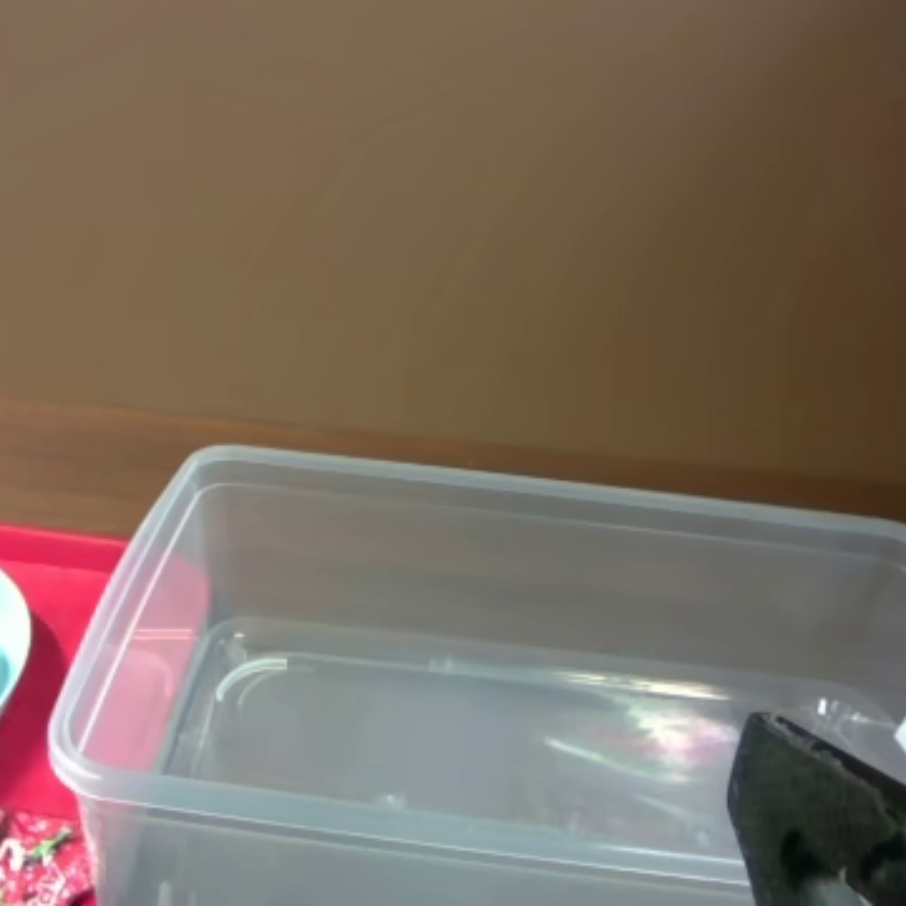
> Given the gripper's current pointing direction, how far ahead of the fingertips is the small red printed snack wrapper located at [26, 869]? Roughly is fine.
~11 cm
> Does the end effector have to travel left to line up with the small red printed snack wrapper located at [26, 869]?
Yes
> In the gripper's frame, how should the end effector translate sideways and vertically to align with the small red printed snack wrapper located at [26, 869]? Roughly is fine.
10 cm left / 16 cm down
